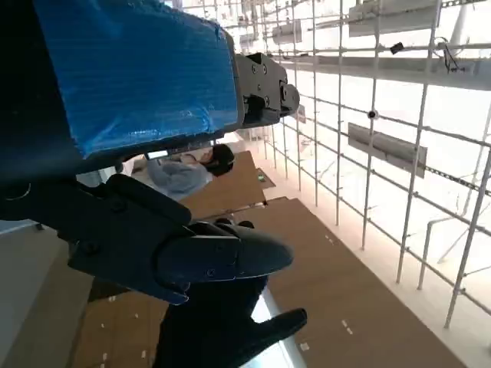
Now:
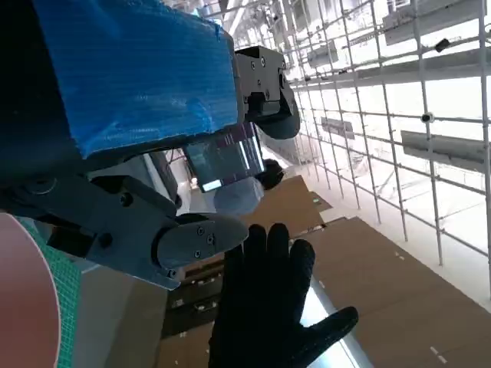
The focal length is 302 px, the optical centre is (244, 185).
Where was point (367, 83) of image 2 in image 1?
[325, 71]
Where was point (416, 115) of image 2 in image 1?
[364, 110]
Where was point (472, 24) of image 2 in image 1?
[426, 34]
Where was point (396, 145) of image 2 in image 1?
[342, 135]
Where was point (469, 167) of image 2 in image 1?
[400, 165]
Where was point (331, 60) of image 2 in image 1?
[294, 40]
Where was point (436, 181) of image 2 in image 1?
[371, 174]
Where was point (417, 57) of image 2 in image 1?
[374, 55]
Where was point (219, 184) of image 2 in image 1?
[165, 153]
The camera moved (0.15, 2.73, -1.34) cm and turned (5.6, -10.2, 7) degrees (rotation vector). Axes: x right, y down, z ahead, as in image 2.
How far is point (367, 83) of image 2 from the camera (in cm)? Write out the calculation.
In image 1: (325, 71)
Lens distortion: small
With the camera's turn undone = (325, 71) rotated by (-5.6, 10.2, -7) degrees = (369, 85)
Disparity in x = 369 - 367 = 2 px, too small to triangulate
Depth ≈ 352.0 cm
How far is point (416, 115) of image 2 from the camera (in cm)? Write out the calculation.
In image 1: (364, 110)
Lens distortion: small
With the camera's turn undone = (364, 110) rotated by (-5.6, 10.2, -7) degrees = (419, 117)
Disparity in x = 419 - 416 = 3 px, too small to triangulate
Depth ≈ 297.2 cm
